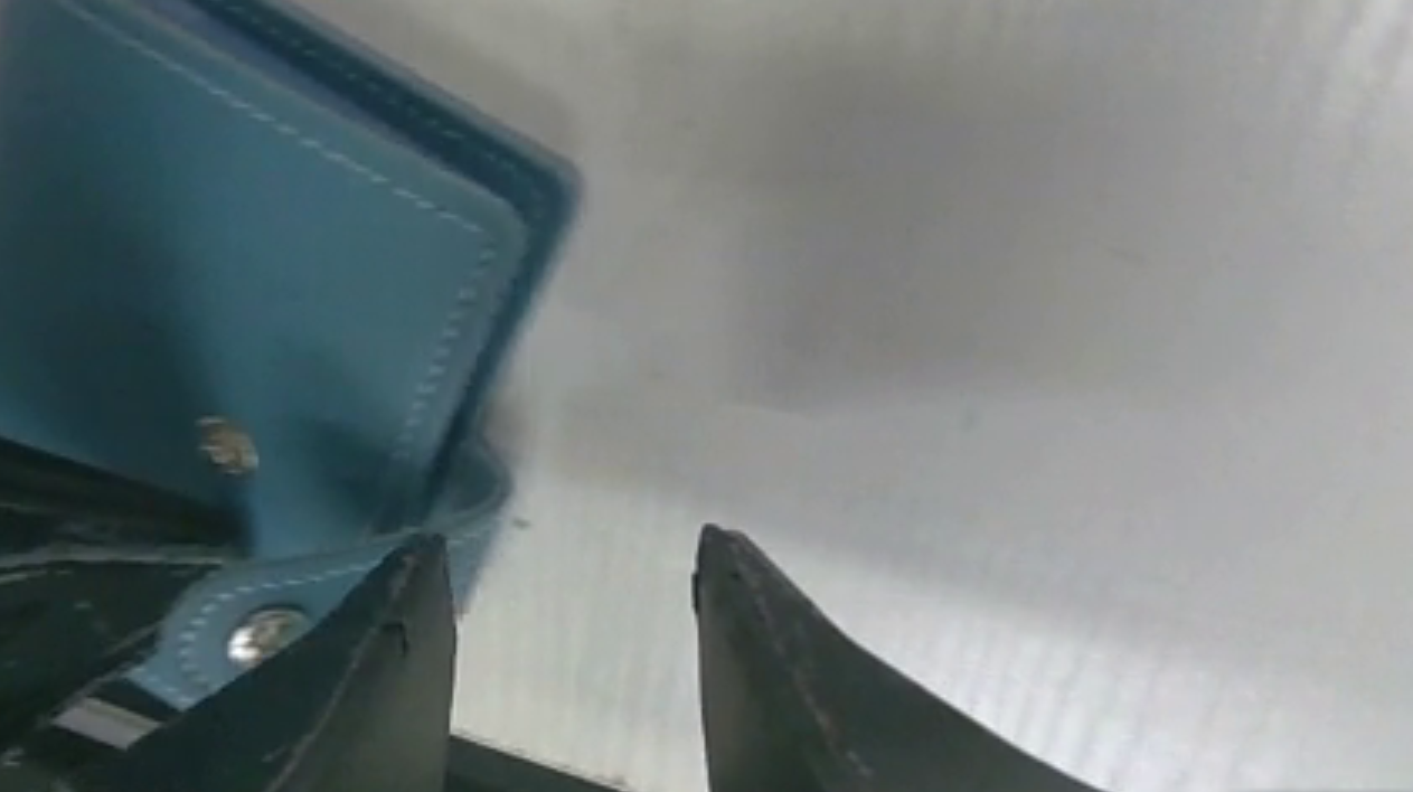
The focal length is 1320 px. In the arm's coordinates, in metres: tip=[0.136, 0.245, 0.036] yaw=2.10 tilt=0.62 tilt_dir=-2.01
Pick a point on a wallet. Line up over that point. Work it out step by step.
Wallet: pixel (253, 266)
Where the gripper would land: (679, 442)
Gap right in the picture ≈ -0.054 m
Gap up in the picture ≈ 0.025 m
Picture right, in the arm's axes = (cos(yaw), sin(yaw)) = (cos(2.10), sin(2.10)) = (-0.505, 0.863)
Picture up, in the arm's axes = (-sin(yaw), cos(yaw)) = (-0.863, -0.505)
Move = gap right · picture right + gap up · picture up = -0.054 · (-0.505, 0.863) + 0.025 · (-0.863, -0.505) = (0.006, -0.059) m
Target = tip + move = (0.136, 0.245) + (0.006, -0.059) = (0.142, 0.186) m
Length of the move = √(0.006² + (-0.059)²) = 0.059 m
Lined up to begin with (within 0.02 m)? 0.059 ≥ 0.02, so no
